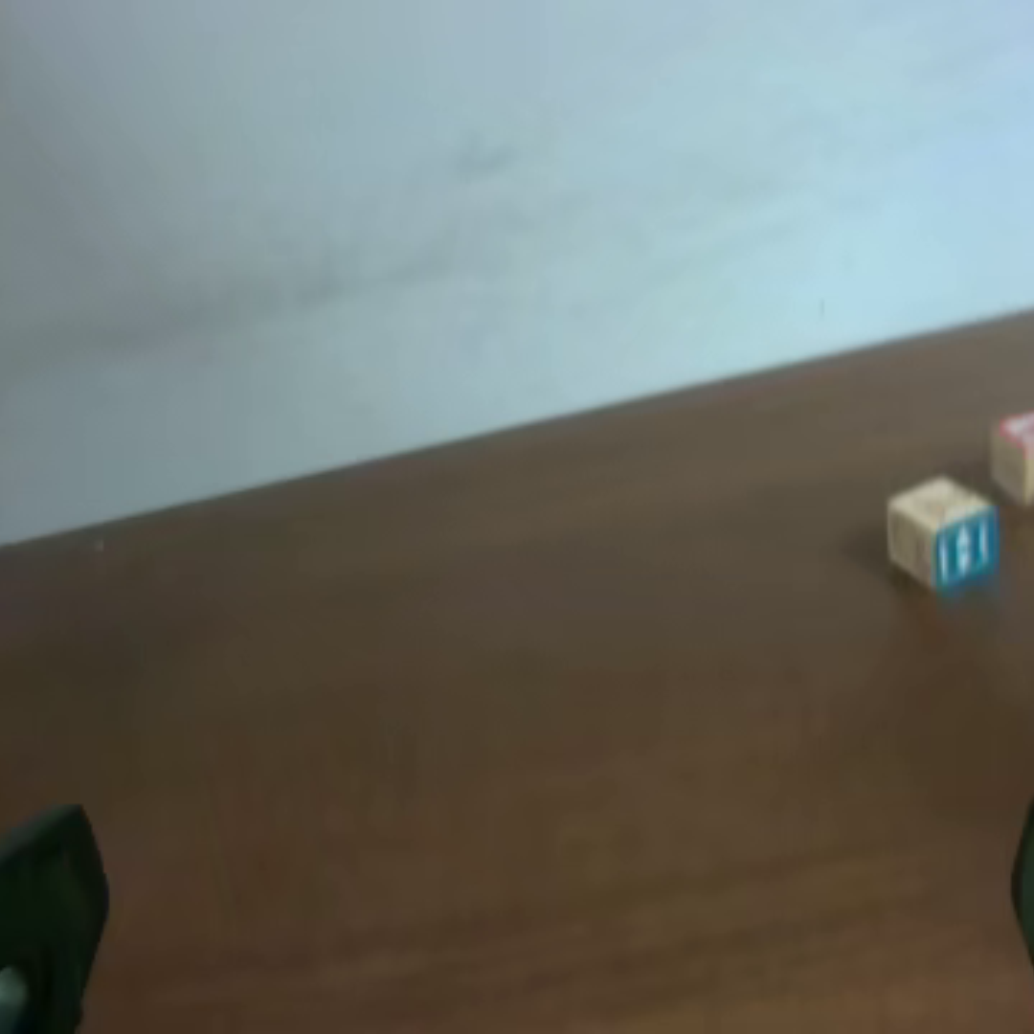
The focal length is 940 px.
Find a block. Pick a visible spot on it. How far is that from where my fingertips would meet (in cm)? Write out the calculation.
Where the fingertips would meet: pixel (555, 849), depth ~ 9.5 cm
Block: pixel (943, 518), depth ~ 37.6 cm
Ahead = object depth - fingertip depth = 37.6 - 9.5 = 28.1 cm
Right of the fingertips ~ 15.4 cm
Down from the fingertips ~ -3.4 cm
Straight-line distance = sqrt(ahead**2 + right**2 + down**2) = sqrt(28.1**2 + 15.4**2 + (-3.4)**2) = 32.2 cm
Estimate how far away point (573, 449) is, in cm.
58.7
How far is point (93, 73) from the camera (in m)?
0.53
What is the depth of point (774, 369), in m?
0.62
